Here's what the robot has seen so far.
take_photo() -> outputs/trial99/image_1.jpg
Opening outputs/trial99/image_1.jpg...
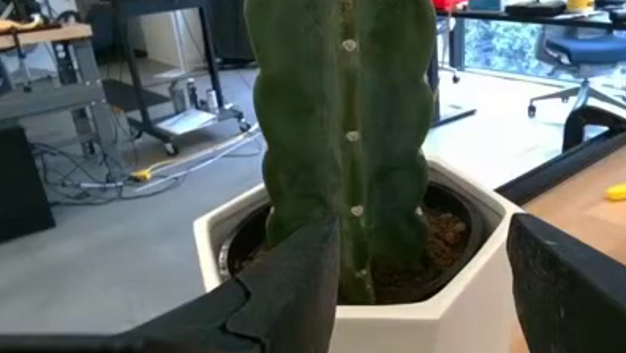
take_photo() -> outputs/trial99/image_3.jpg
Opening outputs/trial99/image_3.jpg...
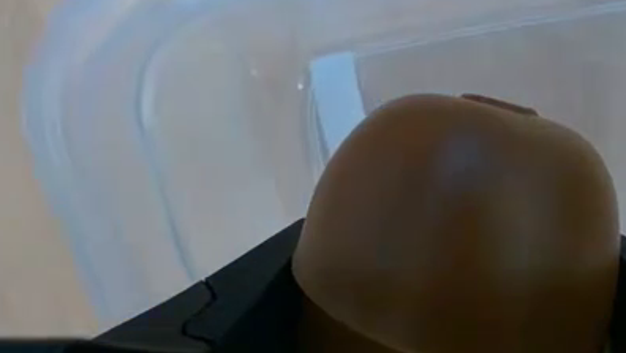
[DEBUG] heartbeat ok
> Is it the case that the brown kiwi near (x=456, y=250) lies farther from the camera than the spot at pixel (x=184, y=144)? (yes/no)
no
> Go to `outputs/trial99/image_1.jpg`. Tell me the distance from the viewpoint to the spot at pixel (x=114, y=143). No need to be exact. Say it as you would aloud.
two hundred ninety-one centimetres
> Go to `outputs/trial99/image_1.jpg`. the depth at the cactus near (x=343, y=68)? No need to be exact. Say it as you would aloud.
seventeen centimetres
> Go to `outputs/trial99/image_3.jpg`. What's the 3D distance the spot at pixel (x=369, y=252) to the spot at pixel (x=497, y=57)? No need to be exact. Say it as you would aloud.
eight centimetres
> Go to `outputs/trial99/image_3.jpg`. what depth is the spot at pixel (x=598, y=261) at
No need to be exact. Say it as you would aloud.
seven centimetres
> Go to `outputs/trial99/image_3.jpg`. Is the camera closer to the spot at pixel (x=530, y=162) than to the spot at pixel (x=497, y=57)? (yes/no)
yes
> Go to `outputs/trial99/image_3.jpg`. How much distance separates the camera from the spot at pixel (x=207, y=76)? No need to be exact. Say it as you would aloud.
fourteen centimetres
